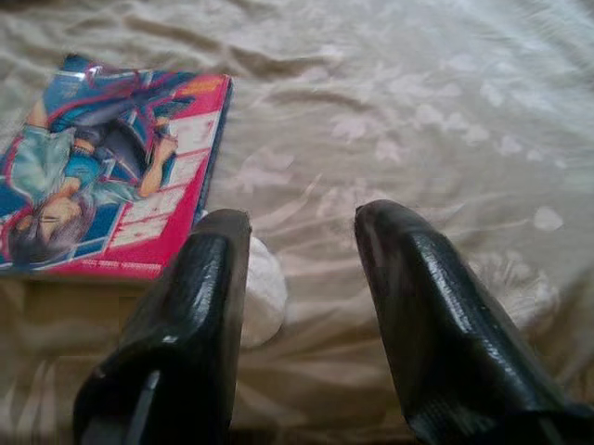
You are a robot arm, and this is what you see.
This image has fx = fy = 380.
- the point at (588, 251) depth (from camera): 27 centimeters
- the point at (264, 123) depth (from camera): 32 centimeters
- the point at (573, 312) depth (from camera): 25 centimeters
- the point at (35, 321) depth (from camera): 23 centimeters
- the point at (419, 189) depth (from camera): 29 centimeters
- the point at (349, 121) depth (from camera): 33 centimeters
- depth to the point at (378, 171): 30 centimeters
